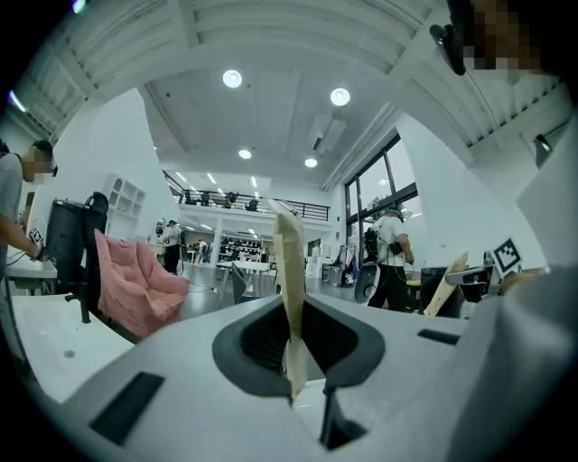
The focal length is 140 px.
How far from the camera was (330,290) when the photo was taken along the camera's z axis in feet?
12.235

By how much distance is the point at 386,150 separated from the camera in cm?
343.8

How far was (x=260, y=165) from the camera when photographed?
20.615 feet

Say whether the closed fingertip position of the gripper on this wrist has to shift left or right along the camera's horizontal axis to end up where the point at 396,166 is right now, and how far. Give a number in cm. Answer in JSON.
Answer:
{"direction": "right", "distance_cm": 302.4}

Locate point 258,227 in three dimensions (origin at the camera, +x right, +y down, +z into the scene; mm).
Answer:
(-1548, -14, 6440)

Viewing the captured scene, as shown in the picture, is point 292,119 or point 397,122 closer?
point 397,122

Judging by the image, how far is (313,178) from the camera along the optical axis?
6.754 meters

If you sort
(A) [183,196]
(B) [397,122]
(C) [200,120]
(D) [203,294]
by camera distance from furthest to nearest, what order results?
(A) [183,196], (C) [200,120], (B) [397,122], (D) [203,294]

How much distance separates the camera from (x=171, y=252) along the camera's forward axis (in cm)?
292.0

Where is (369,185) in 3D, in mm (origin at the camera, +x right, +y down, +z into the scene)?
(2799, -1519, 4317)

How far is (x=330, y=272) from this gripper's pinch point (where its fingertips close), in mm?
5267

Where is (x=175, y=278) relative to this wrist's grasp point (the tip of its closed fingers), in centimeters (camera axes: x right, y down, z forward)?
(-104.0, 39.9, 85.3)

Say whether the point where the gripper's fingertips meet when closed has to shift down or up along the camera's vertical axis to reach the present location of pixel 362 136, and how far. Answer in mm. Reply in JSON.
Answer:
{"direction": "up", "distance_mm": 2927}

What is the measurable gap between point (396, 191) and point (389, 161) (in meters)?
1.113

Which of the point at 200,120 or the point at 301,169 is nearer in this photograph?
the point at 200,120

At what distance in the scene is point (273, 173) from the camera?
6467mm

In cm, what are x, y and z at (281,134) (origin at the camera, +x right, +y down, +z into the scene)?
(-39.0, -381.8, 491.2)

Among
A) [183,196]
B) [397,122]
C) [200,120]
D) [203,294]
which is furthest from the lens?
[183,196]

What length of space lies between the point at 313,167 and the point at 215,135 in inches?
186.68

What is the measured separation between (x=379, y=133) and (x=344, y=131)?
144.3 centimetres

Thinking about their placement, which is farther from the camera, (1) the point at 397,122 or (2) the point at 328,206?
(2) the point at 328,206

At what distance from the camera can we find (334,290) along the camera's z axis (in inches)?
145.88

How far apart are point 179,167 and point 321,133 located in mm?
7283

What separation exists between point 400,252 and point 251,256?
5.499 metres

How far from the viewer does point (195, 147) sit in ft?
17.207

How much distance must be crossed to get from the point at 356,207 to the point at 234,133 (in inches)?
231.71

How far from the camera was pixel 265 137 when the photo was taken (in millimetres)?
5048
